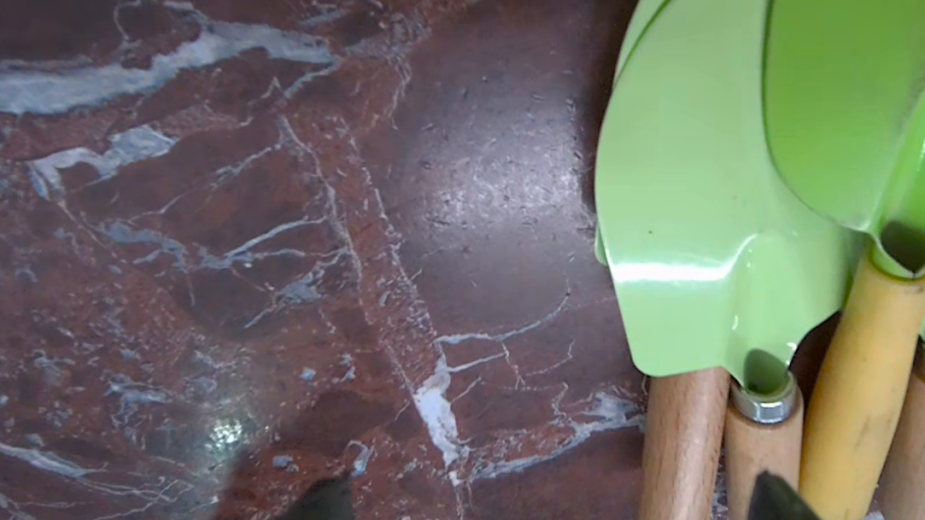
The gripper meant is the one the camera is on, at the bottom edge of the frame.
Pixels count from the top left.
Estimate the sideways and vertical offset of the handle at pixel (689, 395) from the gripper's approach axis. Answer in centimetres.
4.0 cm right, 3.4 cm down.

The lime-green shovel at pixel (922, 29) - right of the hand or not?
Yep.

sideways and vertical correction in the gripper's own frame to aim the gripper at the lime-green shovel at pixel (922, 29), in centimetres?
8.1 cm right, 5.9 cm up.

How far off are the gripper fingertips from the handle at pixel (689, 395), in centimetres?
Around 7.6 cm.

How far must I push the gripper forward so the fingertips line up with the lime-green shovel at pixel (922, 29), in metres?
Around 0.062 m.

